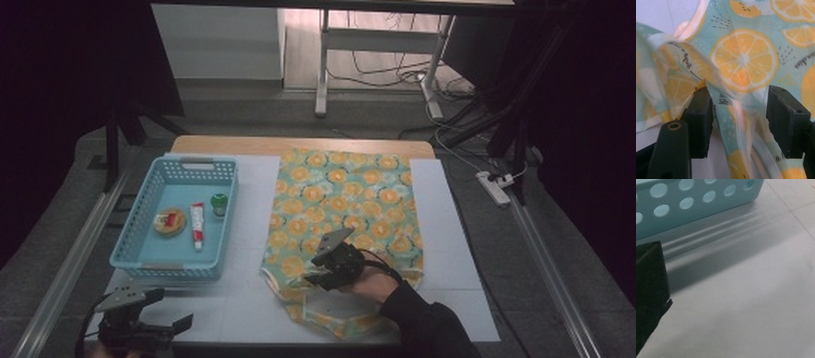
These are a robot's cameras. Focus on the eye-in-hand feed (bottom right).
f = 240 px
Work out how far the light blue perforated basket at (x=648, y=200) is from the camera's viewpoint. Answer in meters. 0.139 meters
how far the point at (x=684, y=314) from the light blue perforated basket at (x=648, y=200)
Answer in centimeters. 6.4 centimeters
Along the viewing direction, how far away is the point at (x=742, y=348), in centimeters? 13.4 centimeters
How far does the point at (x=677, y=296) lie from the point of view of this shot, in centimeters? 14.6 centimeters
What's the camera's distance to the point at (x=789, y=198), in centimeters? 19.8 centimeters
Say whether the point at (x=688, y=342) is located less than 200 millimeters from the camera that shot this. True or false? true
